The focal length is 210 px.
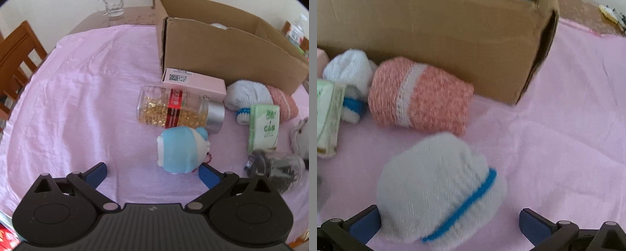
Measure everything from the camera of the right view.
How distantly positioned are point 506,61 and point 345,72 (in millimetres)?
134

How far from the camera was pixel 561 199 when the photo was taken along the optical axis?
154 millimetres

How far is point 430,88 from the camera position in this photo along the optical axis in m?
0.16

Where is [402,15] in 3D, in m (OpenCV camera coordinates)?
(-0.049, -0.085, 0.139)

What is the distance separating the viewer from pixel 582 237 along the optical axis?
0.245ft

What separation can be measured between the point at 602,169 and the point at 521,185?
88mm

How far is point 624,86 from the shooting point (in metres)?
0.25

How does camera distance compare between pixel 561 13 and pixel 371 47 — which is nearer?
pixel 371 47

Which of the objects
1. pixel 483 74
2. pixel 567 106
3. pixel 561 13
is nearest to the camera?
pixel 483 74

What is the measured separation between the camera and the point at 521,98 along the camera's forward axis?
0.19 metres

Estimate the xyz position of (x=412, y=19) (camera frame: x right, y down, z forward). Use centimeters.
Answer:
(-4.1, -8.1, 14.1)

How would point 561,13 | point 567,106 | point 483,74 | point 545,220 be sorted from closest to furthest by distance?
point 545,220 → point 483,74 → point 567,106 → point 561,13

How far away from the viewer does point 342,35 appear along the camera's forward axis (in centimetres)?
17.0

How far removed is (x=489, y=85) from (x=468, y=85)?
0.02 meters

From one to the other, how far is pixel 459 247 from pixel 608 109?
22.0 cm

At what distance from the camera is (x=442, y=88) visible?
159 mm

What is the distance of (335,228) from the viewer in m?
0.07

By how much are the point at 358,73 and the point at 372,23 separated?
0.145ft

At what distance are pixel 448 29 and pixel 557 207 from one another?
157mm

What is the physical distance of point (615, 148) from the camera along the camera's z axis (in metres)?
0.19

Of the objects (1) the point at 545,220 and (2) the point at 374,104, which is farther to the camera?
(2) the point at 374,104

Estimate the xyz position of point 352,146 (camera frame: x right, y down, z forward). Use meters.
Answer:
(-0.103, 0.015, 0.163)

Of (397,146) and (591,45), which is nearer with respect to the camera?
(397,146)
